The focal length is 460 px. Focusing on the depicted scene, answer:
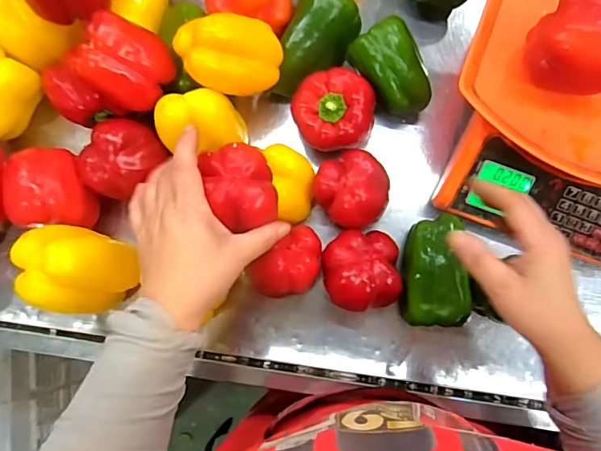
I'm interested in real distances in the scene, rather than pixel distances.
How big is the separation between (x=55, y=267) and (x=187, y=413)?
0.952 meters

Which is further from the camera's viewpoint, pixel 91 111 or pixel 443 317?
pixel 91 111

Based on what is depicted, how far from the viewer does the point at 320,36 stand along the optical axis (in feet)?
1.689

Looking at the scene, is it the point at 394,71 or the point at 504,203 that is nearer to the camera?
the point at 504,203

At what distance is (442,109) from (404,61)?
0.335 feet

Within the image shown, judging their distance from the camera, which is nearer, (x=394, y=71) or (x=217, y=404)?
(x=394, y=71)

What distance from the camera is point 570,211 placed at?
1.542 ft

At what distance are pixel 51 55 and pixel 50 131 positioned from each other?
0.306 feet

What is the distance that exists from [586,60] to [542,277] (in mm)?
195

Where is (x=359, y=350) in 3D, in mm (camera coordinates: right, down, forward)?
(71, 142, 523)

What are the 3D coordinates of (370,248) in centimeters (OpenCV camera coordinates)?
(7.6, 2.4, 47.9)

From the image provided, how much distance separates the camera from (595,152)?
1.343 feet

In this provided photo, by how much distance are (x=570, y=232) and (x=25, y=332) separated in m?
0.618

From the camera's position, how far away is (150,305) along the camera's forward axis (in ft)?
1.199

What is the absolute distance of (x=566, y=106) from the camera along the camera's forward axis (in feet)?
1.379

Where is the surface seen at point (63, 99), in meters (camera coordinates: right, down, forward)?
(-0.242, -0.132, 0.526)

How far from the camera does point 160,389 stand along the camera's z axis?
0.356 metres

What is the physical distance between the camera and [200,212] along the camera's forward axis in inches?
15.24

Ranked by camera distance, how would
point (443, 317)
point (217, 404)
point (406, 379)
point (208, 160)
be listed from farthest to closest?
point (217, 404)
point (406, 379)
point (443, 317)
point (208, 160)

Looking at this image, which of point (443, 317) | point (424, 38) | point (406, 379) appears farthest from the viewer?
point (424, 38)

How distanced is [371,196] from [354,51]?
0.530ft

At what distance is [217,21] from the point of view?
0.463 m

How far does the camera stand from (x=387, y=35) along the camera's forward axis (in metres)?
0.493
